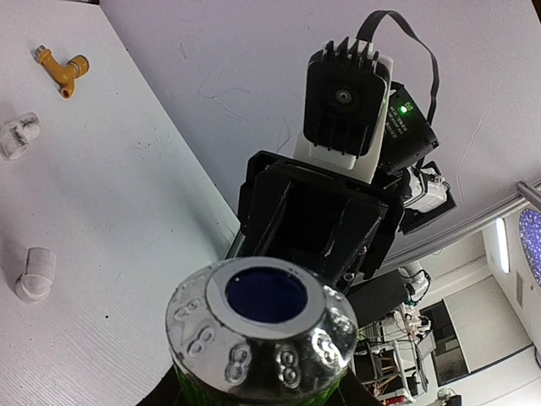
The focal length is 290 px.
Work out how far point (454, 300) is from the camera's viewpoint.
Approximately 468.5 cm
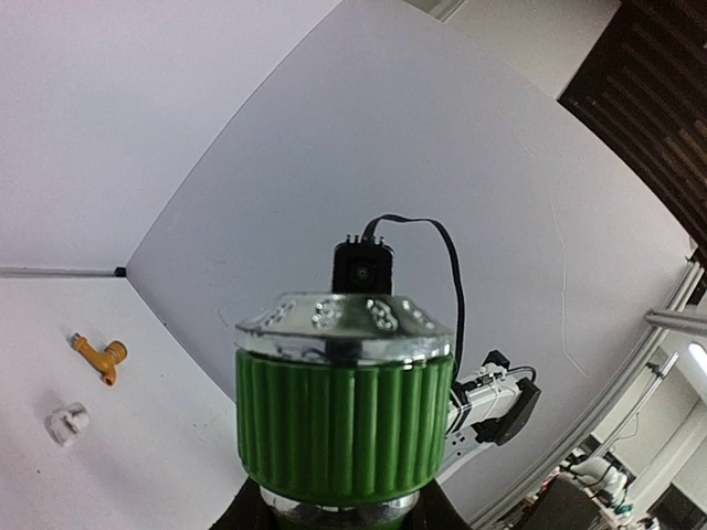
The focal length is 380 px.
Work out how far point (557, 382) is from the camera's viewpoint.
Approximately 66.1 cm
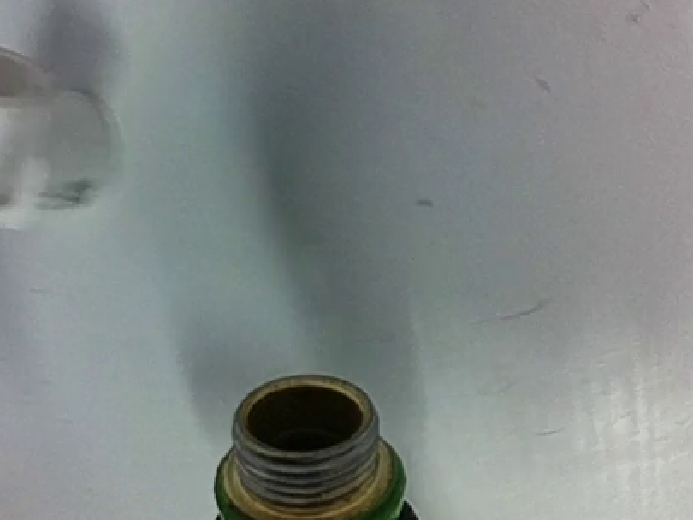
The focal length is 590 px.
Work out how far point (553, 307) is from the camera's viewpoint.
Approximately 12.7 cm
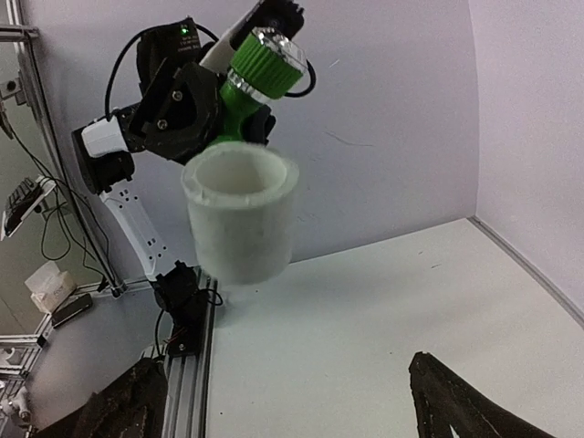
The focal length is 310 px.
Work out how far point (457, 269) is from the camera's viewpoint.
Approximately 62.7 cm
